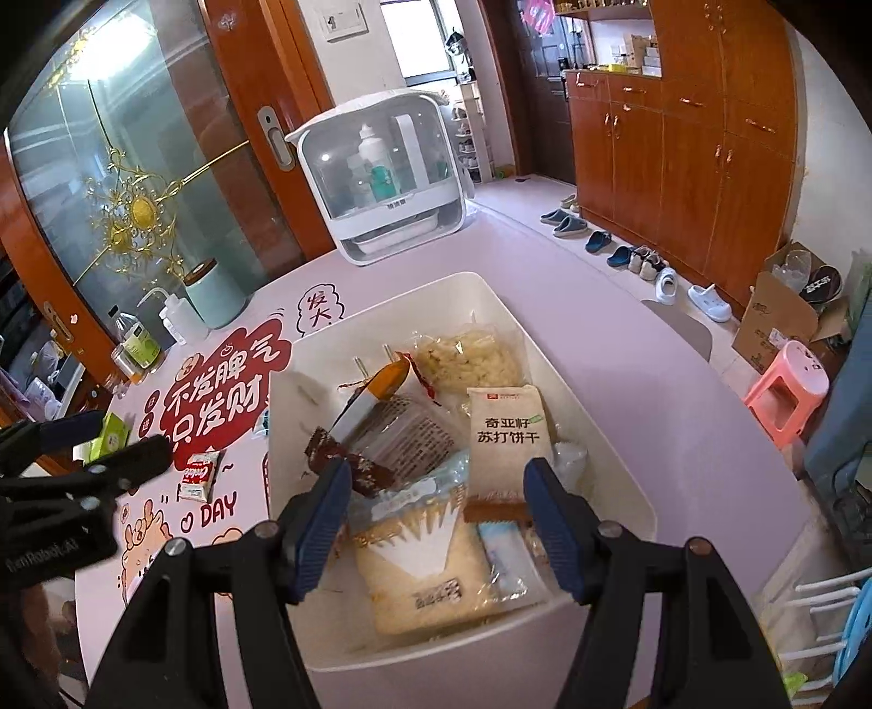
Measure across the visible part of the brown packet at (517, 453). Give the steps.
True size ≈ 5.8 cm
Edges: (470, 452), (552, 455)
Size in the image = √((552 − 470)² + (455 − 452)²) = 82 px
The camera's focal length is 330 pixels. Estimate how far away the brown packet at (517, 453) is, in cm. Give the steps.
Depth = focal length × true size ÷ size in the image = 330 × 5.8 ÷ 82 = 23.3 cm
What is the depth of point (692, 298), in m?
1.269
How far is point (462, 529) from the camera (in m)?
0.212
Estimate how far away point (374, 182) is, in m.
0.506
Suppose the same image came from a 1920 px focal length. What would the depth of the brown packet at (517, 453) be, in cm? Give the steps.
Depth = focal length × true size ÷ size in the image = 1920 × 5.8 ÷ 82 = 135.8 cm
